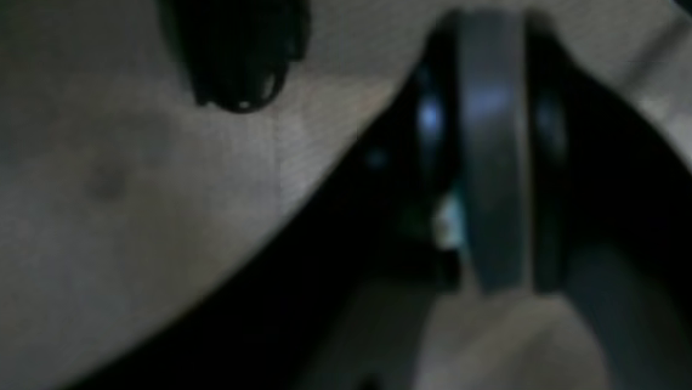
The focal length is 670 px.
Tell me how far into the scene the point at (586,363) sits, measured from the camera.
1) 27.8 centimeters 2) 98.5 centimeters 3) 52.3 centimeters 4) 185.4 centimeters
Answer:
2)
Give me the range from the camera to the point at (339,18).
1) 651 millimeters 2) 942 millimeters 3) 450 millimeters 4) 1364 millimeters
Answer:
1)
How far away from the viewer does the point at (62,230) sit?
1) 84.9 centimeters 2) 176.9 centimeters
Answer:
1)
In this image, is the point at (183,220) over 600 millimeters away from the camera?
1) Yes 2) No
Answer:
1)
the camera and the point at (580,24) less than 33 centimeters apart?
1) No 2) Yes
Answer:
1)
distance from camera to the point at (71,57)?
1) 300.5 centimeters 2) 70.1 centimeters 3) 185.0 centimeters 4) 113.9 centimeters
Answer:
2)
